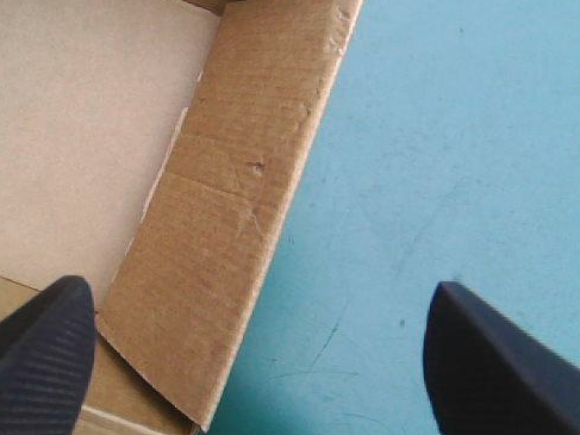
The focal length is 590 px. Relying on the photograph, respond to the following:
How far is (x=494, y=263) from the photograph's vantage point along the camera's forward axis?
33.9cm

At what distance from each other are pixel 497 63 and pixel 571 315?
146 mm

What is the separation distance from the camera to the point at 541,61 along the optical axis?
0.34 m

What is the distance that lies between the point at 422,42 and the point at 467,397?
0.888ft

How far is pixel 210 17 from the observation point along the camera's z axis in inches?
12.49

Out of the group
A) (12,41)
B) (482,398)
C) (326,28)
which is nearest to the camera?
(482,398)

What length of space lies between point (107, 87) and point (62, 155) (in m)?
0.04

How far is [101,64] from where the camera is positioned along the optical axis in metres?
0.31

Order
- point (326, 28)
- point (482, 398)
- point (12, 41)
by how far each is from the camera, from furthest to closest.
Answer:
point (12, 41) > point (326, 28) > point (482, 398)

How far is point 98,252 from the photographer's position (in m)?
0.31

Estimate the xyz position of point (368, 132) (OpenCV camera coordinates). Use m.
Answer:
(0.044, -0.048, 0.334)

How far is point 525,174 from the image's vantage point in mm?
342

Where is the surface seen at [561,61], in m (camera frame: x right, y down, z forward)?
(0.157, -0.091, 0.347)

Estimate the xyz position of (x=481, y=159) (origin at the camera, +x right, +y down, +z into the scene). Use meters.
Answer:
(0.108, -0.033, 0.340)

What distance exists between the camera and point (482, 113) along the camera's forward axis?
1.118ft

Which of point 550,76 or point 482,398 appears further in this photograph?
point 550,76

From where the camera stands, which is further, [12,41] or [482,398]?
[12,41]

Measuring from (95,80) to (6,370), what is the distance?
25.4cm

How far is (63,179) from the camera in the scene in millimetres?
310

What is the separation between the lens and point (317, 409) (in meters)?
0.33

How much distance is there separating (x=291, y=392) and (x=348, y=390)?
1.21 inches

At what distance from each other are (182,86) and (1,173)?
0.11 meters
